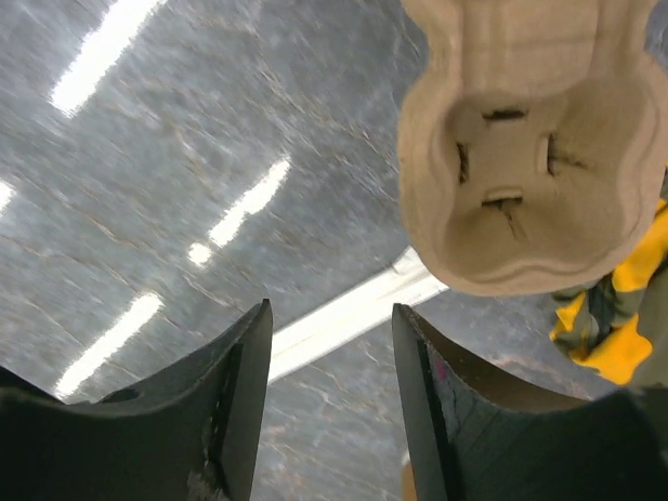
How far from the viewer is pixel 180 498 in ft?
0.221

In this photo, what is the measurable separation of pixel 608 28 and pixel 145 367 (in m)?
0.359

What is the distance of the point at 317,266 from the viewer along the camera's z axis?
11.63 inches

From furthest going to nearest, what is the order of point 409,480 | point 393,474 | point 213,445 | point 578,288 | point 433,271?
point 393,474 → point 409,480 → point 578,288 → point 433,271 → point 213,445

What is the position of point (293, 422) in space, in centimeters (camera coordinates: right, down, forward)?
(-3.5, 15.0, 36.8)

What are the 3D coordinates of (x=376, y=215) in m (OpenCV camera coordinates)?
(0.028, -0.023, 0.278)

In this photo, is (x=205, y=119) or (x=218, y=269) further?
(x=218, y=269)

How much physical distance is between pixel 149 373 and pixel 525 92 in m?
0.329

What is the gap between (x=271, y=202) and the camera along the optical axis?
274 millimetres

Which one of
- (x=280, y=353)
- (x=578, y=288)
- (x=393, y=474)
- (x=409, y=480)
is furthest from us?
(x=393, y=474)

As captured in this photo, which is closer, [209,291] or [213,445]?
[213,445]

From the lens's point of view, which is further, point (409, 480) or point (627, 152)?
point (409, 480)

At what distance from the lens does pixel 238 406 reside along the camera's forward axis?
0.317 ft

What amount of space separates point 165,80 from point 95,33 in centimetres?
4.1

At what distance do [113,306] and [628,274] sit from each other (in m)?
0.355

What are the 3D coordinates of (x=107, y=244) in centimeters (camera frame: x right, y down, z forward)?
(-15.4, -0.4, 28.8)

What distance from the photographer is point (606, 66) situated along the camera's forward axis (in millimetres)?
159

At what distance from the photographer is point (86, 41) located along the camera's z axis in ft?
0.759

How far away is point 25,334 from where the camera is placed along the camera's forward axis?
0.325m

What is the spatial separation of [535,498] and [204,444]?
5.2 centimetres

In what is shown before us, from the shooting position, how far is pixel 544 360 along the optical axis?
0.334 m

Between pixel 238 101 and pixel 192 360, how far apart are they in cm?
18.9

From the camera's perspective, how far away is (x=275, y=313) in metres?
0.314
